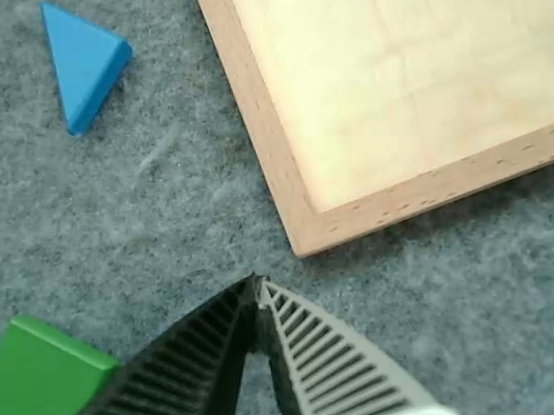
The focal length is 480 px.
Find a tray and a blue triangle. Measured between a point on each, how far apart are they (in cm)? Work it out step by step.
Tray: pixel (265, 146), depth ≈ 14.1 cm
Blue triangle: pixel (82, 62), depth ≈ 15.0 cm
Difference across the image ≈ 6.4 cm
Depth difference = 15.0 − 14.1 = 0.9 cm
Straight-line distance = √(difference across the image² + depth difference²) = √(6.4² + 0.9²) = 6.5 cm
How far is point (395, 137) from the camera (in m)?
0.14
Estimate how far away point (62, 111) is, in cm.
15.8
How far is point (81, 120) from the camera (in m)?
0.15
